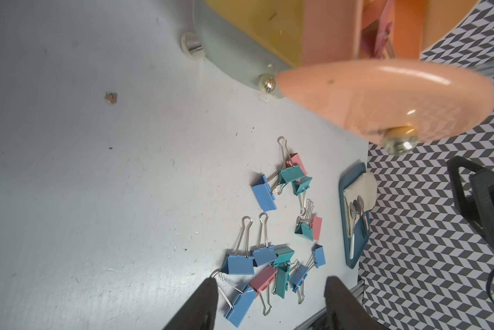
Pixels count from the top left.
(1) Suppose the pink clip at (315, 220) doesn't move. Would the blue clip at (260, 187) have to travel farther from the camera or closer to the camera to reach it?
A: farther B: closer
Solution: A
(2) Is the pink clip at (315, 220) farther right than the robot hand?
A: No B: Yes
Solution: B
